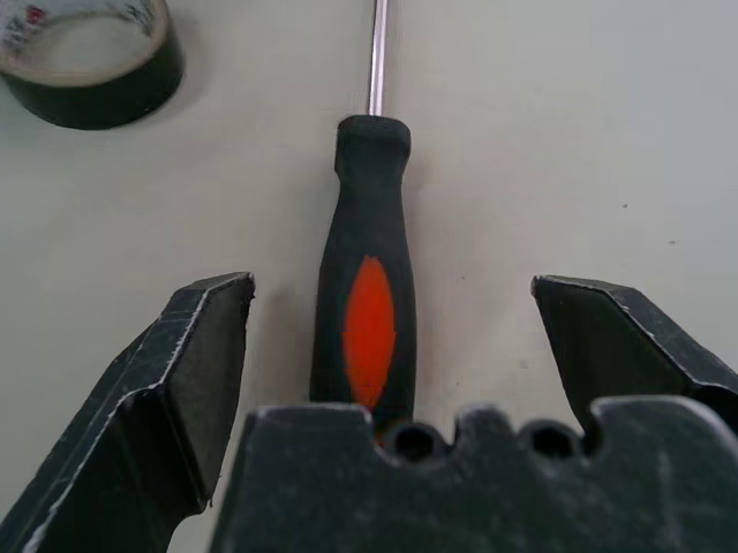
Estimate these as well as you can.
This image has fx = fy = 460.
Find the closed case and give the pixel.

I can't spot any closed case.

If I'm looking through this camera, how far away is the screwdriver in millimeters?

102 millimetres.

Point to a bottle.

I can't spot any bottle.

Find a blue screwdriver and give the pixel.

There isn't a blue screwdriver in this view.

